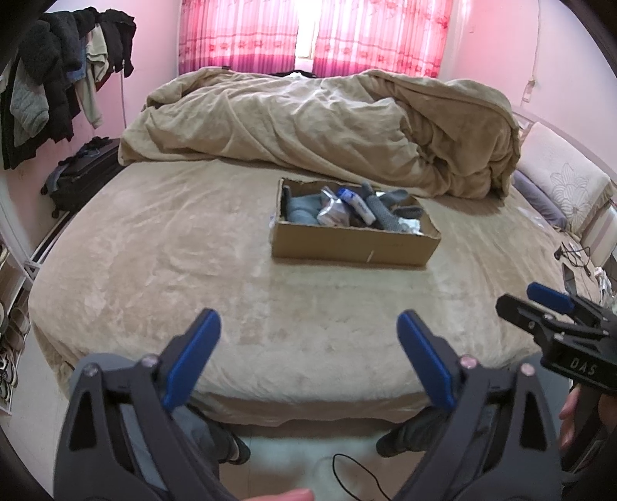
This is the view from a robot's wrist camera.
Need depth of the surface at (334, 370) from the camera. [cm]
24.7 cm

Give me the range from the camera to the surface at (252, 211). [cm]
42.0 cm

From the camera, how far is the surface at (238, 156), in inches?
21.7 in

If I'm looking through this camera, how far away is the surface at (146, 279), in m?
0.283 m

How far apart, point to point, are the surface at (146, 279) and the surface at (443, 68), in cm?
350.5 cm

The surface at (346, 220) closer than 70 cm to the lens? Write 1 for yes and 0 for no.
1

